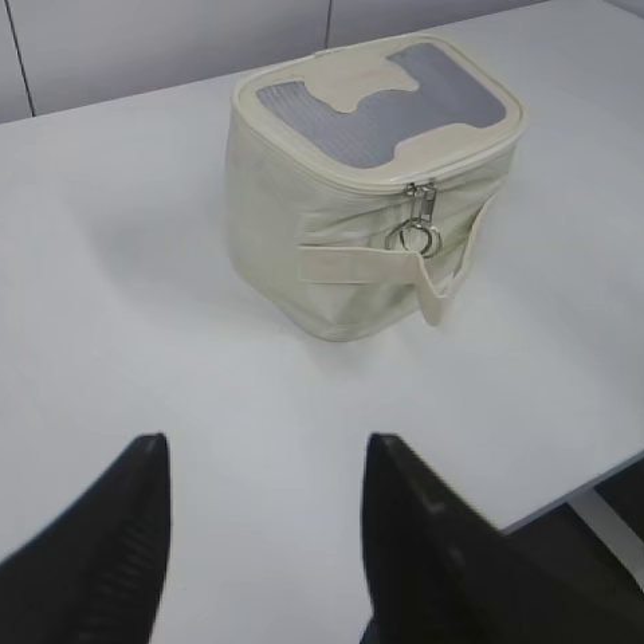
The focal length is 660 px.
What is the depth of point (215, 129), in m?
0.683
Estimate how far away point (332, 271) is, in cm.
42.4
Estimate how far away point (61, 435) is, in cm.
41.5
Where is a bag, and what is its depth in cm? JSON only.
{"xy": [372, 148], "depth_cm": 40.4}
